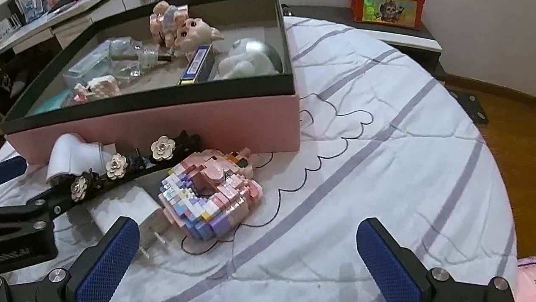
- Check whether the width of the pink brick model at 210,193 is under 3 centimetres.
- No.
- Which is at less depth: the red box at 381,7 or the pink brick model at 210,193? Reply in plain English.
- Of the red box at 381,7 and the pink brick model at 210,193, the one in front from the camera's view is the pink brick model.
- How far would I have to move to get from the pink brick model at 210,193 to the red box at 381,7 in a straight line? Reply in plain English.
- In the real scene, the pink brick model at 210,193 and the red box at 381,7 are separated by 115.3 centimetres, point to point.
